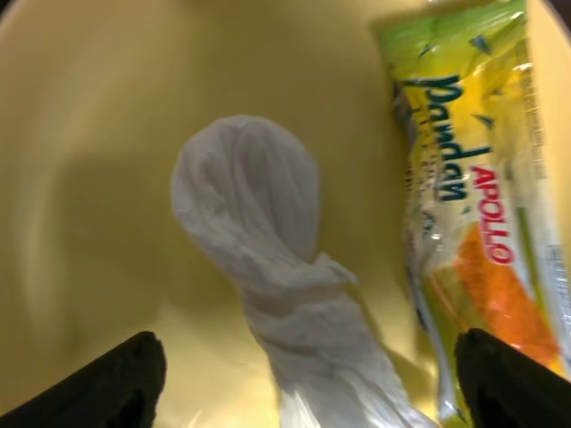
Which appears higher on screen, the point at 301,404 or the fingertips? In the picture, the fingertips appear higher than the point at 301,404.
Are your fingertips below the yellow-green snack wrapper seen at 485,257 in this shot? Yes.
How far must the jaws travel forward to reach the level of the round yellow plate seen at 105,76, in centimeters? Still 3.2 cm.
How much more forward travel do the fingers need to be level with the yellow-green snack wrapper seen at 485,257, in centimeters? 3.3 cm or so.
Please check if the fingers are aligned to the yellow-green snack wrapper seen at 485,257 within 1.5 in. no
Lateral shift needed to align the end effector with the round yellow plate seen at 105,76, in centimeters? 5.1 cm to the left or so.
